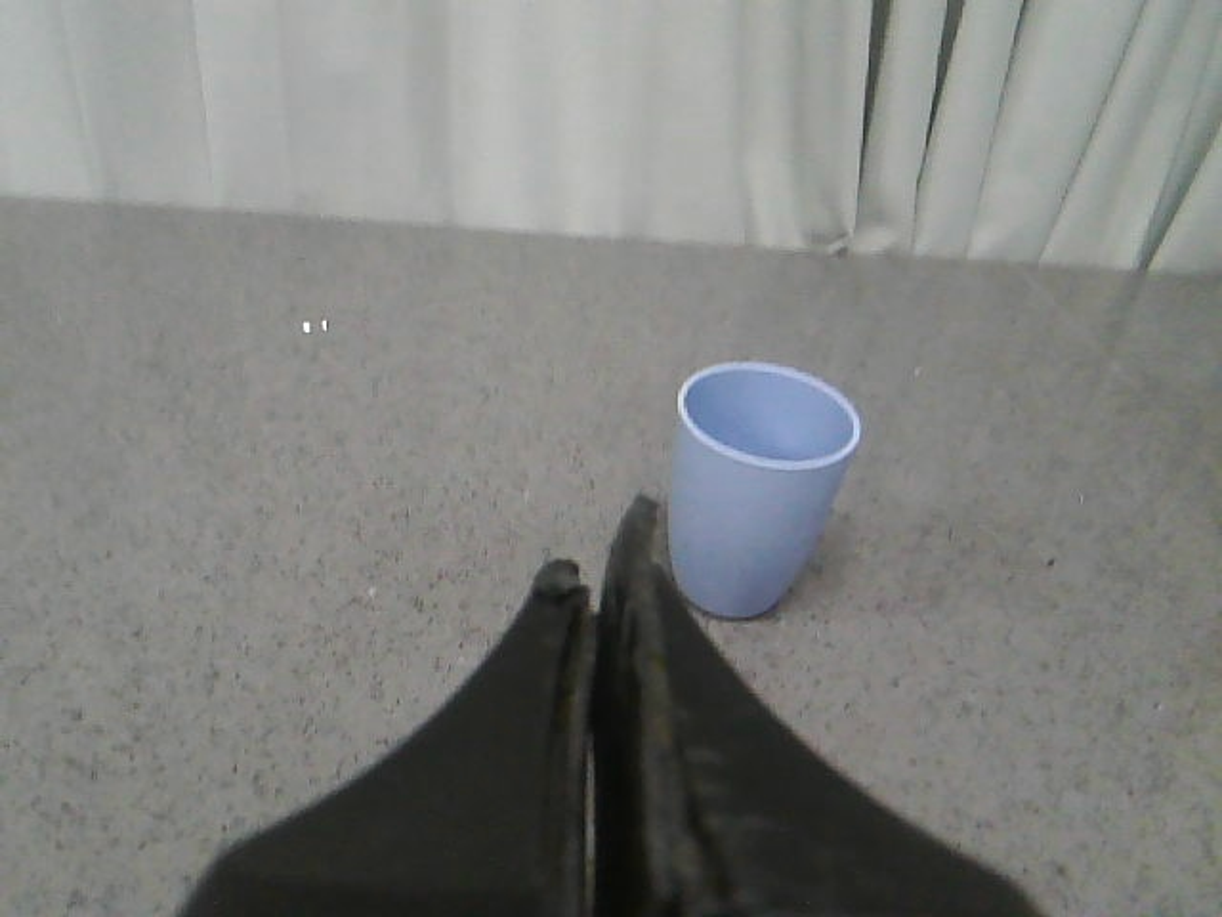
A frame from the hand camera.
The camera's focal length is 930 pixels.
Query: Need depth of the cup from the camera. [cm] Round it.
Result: 45
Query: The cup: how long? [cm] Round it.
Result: 12
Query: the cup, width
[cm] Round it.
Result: 7
